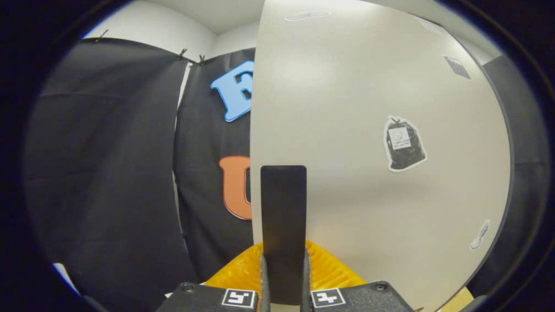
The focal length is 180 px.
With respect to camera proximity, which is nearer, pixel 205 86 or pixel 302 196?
pixel 302 196

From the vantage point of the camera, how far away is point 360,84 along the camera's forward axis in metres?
0.19

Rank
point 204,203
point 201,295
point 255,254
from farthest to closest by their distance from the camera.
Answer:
point 204,203
point 255,254
point 201,295

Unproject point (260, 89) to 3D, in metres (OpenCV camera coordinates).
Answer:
(-0.023, -0.099, 0.214)

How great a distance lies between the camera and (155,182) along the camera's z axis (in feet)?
2.20

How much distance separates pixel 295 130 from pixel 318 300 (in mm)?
179

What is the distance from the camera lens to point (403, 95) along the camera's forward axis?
17.9 centimetres

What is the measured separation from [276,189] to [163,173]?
0.77 metres

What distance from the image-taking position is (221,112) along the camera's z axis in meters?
0.79

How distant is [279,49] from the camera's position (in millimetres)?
220

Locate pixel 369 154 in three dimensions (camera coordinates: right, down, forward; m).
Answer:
(0.102, -0.005, 0.178)

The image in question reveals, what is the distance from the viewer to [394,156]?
17.2cm

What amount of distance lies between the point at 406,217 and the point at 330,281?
0.15 m

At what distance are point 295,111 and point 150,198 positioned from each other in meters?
0.81

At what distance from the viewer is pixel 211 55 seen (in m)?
0.84

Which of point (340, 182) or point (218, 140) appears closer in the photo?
point (340, 182)

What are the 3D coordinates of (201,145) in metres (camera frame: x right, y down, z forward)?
(-0.354, -0.061, 0.773)

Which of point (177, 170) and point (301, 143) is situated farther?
point (177, 170)

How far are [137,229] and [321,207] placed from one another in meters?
0.86

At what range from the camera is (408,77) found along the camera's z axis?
0.18 m

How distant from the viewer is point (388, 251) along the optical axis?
15.6 cm

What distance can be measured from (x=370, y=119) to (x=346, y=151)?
0.179 feet

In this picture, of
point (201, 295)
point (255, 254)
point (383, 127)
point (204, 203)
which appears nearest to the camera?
point (201, 295)
